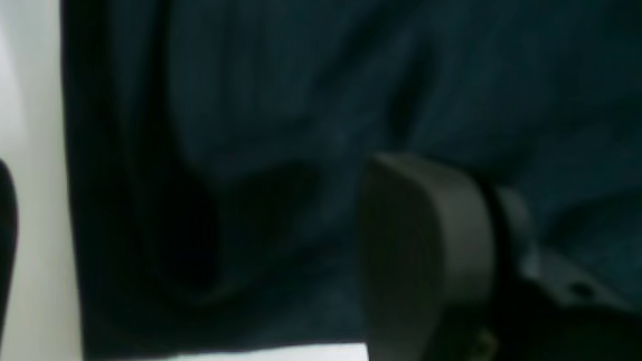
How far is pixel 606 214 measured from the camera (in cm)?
18.5

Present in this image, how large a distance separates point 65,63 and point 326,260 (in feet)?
0.28

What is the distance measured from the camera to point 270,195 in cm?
16.0

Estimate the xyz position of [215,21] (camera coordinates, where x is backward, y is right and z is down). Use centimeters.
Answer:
(-15.9, -2.8, -4.1)

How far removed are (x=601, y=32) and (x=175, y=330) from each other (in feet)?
0.48

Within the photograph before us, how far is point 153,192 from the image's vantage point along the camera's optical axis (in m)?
0.15

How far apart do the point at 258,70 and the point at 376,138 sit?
37 millimetres

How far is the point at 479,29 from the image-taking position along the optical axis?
0.18 metres

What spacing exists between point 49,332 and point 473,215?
0.369 feet

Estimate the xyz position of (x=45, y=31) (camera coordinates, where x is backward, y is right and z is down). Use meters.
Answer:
(-0.152, -0.072, -0.039)

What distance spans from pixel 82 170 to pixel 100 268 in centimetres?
2.6

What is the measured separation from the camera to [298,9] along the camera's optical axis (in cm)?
16.6

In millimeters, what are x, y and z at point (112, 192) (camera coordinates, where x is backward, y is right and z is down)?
(-150, -54, 3)

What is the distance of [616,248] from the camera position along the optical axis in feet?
0.59

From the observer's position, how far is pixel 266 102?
0.532ft

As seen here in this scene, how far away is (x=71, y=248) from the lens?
0.15 metres

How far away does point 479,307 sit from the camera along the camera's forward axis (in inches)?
3.16
